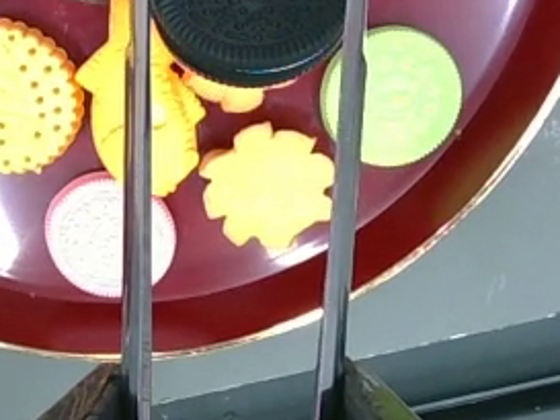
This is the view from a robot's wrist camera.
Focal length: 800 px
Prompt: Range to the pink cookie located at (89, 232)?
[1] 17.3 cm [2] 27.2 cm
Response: 2

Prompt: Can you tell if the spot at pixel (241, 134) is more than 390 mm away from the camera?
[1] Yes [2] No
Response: 2

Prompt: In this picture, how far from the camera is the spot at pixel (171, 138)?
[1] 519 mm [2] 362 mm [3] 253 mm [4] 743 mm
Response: 3

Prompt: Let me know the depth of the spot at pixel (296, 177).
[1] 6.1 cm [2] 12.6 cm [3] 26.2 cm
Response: 3

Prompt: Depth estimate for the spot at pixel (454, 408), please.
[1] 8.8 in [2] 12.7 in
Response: 2

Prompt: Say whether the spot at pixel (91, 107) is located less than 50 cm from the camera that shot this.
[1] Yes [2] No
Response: 1

